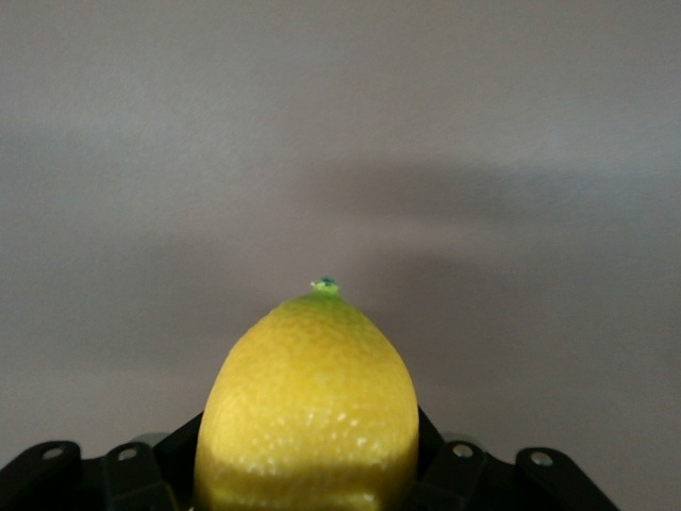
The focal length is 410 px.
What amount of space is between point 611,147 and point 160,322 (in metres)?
0.291

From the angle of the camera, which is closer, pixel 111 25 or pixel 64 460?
pixel 64 460

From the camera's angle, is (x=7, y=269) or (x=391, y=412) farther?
(x=7, y=269)

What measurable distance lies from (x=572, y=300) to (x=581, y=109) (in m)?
0.116

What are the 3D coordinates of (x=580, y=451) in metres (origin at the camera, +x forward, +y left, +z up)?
(0.287, -0.166, -0.135)

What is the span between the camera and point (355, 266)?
0.825 feet

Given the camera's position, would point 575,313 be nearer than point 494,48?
No

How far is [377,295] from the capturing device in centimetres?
25.6

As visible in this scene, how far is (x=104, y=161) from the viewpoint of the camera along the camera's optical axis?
233 mm

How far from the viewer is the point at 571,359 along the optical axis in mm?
270

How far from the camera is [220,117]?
0.754 feet

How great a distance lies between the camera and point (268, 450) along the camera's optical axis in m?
0.095

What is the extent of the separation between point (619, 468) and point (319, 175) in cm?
29.4

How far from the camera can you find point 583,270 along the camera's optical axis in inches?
10.11

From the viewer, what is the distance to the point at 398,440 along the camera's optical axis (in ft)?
0.340

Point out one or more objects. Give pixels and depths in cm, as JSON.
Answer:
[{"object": "lemon", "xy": [309, 410], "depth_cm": 9.7}]

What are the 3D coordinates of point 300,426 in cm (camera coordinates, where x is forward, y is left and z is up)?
(9.5, 1.0, -3.9)

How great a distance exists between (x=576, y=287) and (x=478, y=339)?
0.227ft
